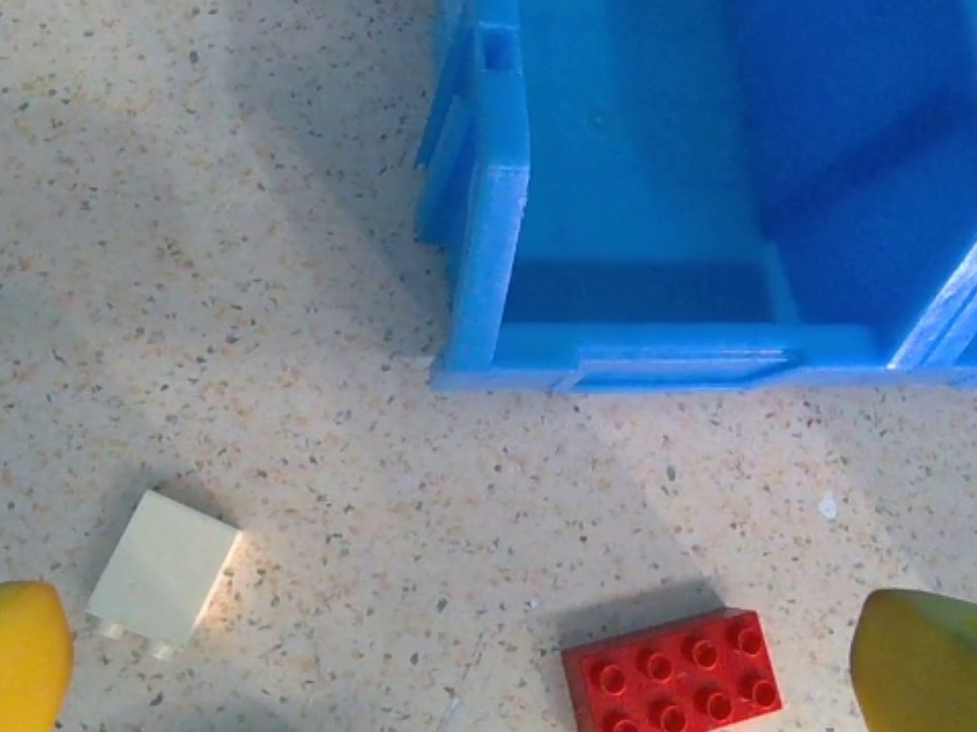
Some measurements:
- From the camera's view, which way should the red brick seen at column 672, row 682 not be slid if it is meant to get closer to the white brick seen at column 164, row 576 sideways: right or left?
- right
- From the camera's view, a person staring at the red brick seen at column 672, row 682 hears 'look at the white brick seen at column 164, row 576'. Which way do they turn, left or right?
- left
- If the tray seen at column 672, row 351 is the target, which direction of camera turn would correct the aim, left or right?
- right
